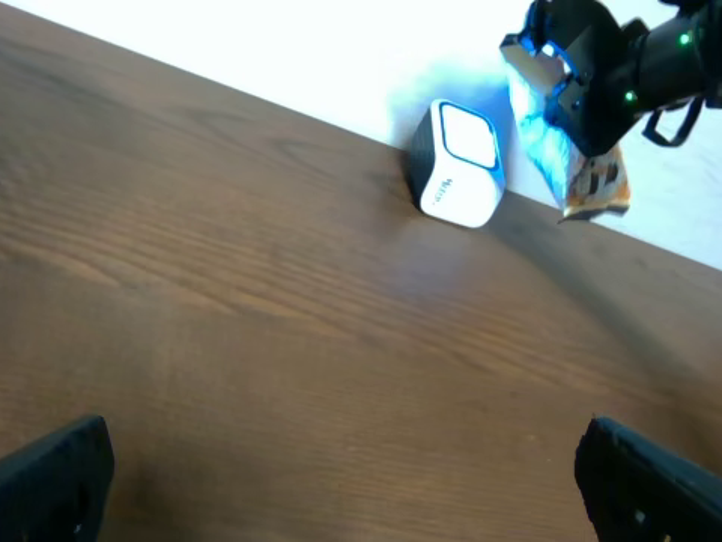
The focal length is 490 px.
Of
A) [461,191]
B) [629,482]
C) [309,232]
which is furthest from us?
[461,191]

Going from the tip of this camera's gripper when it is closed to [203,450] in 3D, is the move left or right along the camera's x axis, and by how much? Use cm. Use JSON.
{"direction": "left", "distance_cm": 7.4}

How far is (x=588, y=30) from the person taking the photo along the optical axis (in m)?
0.399

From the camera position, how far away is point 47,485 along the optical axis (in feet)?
0.239

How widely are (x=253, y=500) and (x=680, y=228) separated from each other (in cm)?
79.2

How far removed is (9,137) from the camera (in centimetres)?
34.2

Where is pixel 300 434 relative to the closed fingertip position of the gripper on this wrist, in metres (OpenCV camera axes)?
(-0.029, 0.057, 0.175)

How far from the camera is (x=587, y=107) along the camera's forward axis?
0.406 m

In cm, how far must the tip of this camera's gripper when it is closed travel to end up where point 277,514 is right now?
16.5

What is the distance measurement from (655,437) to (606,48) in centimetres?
32.1

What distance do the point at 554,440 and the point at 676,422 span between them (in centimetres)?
16.7

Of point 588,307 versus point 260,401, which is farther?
point 588,307

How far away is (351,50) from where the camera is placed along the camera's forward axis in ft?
1.810

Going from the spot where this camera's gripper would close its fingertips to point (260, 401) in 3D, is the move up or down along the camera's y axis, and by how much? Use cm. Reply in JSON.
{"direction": "down", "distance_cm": 4.0}

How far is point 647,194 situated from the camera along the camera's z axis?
0.725m

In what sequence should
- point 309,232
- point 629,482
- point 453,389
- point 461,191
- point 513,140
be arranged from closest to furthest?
1. point 629,482
2. point 453,389
3. point 309,232
4. point 461,191
5. point 513,140

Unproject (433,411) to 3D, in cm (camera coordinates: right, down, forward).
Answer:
(4.8, 9.3, 32.6)

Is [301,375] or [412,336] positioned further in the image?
[412,336]

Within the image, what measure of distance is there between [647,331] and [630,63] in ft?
1.008

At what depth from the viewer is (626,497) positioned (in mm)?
82

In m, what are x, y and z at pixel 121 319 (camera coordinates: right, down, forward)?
(-0.137, 0.028, 0.273)

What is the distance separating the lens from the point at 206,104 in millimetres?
503

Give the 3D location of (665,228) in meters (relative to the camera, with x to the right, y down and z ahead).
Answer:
(0.471, -0.066, 0.772)

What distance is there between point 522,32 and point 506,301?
0.237 metres

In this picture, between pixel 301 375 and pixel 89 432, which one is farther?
pixel 301 375

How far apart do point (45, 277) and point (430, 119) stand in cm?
40.5

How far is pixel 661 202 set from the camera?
73.8cm
